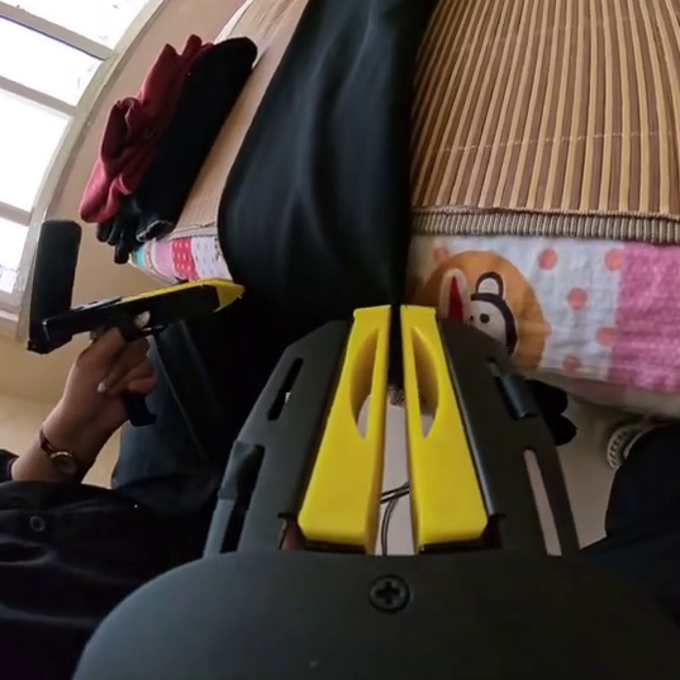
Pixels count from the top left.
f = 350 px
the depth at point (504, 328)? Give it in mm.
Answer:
161mm.
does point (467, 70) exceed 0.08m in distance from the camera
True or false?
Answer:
True.
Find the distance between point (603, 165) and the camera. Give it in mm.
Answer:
120mm.
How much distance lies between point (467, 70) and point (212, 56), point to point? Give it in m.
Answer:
0.52m.
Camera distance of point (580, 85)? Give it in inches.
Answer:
5in.
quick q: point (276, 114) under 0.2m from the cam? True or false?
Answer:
False.
